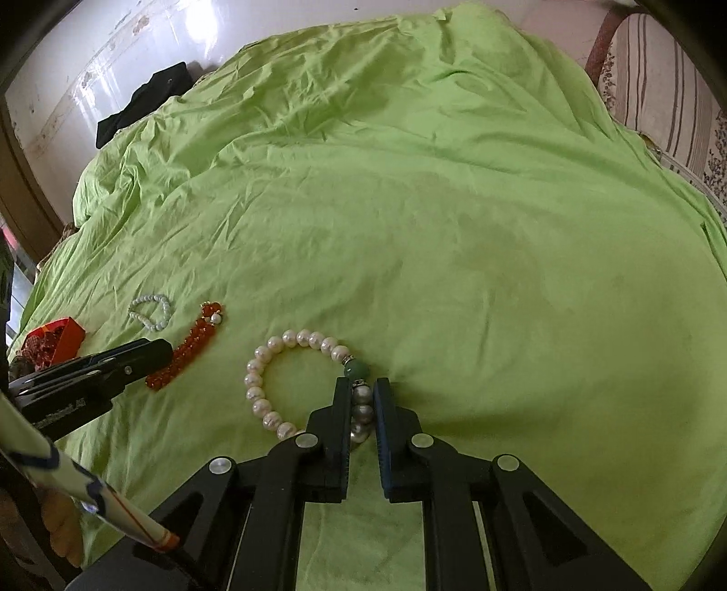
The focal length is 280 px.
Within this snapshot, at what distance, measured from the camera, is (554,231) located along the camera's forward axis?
147 mm

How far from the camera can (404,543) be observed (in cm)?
7.8

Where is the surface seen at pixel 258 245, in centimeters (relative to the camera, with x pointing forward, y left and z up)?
(20.8, 8.0, 5.4)

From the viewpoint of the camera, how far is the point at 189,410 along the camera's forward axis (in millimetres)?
133

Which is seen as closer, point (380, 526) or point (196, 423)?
point (380, 526)

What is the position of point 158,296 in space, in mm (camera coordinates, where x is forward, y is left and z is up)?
(201, 178, 15)

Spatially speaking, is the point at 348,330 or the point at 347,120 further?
the point at 347,120

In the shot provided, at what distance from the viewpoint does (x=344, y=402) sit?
0.099 metres

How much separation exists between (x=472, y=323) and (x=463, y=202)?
0.351 ft

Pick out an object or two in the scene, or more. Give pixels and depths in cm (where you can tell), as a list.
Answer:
- white pearl bracelet [268,387]
- green bedsheet [455,227]: 16.8 cm

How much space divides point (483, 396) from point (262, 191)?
0.279 meters

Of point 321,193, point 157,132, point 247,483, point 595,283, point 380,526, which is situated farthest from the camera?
point 157,132

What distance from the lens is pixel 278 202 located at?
0.798 ft

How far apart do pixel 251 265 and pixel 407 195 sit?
13.2 cm

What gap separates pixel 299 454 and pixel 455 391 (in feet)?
0.229

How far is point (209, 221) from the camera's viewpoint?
254 mm

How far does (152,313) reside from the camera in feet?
0.625

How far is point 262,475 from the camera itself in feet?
0.200
